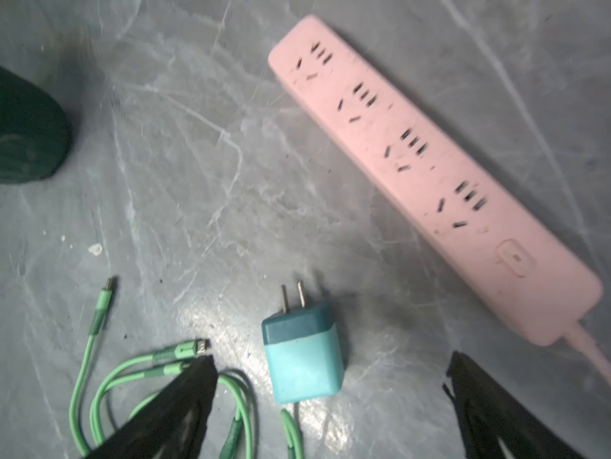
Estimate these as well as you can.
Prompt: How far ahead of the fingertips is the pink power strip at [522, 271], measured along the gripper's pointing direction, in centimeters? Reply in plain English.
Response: 4.5 centimetres forward.

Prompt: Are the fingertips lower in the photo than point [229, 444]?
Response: No.

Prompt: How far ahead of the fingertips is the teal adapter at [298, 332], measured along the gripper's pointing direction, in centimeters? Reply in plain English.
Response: 4.3 centimetres forward.

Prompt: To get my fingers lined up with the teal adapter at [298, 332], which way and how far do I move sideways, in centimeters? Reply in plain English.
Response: 1.6 centimetres left, approximately.

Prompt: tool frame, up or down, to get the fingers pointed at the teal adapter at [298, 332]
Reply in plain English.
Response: You'd move down.

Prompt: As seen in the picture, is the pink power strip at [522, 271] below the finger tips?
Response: No.

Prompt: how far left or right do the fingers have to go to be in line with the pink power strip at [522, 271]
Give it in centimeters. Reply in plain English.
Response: Probably 9.9 centimetres right.

